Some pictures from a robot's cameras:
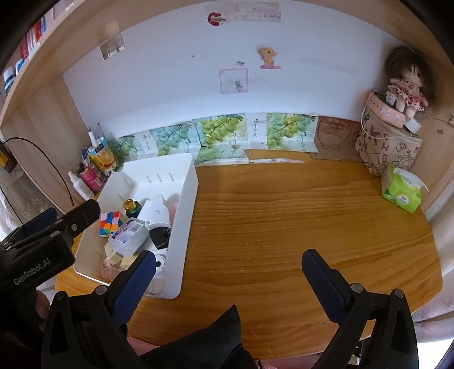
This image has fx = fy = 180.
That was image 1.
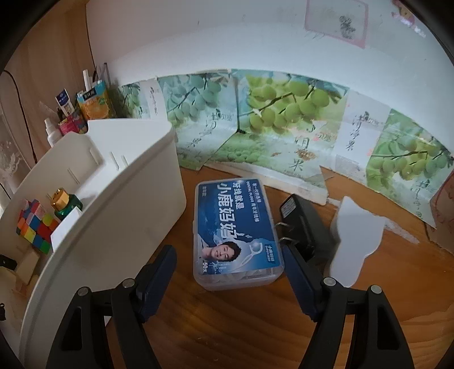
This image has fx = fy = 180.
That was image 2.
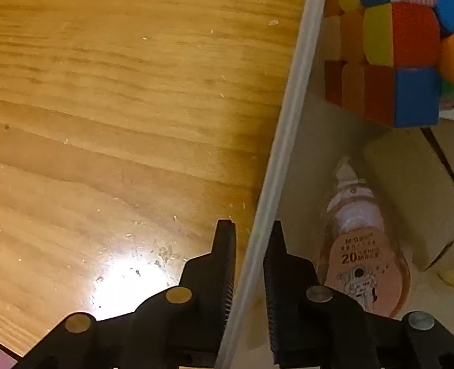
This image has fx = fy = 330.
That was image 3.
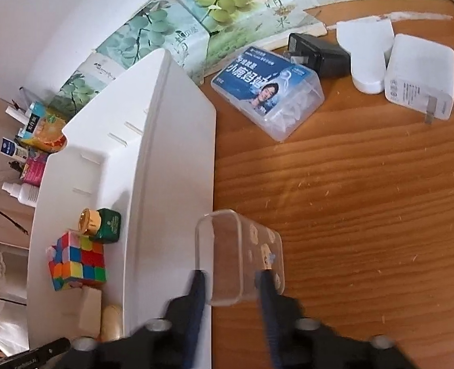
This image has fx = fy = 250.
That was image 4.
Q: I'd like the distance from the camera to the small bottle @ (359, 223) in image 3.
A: around 0.175 m
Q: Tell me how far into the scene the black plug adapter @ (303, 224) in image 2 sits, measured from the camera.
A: around 0.118 m
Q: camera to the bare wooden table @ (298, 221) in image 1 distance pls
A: around 0.343 m
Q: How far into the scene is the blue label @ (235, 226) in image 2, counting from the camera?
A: around 0.120 m
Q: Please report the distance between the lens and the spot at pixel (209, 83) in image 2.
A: around 0.218 m
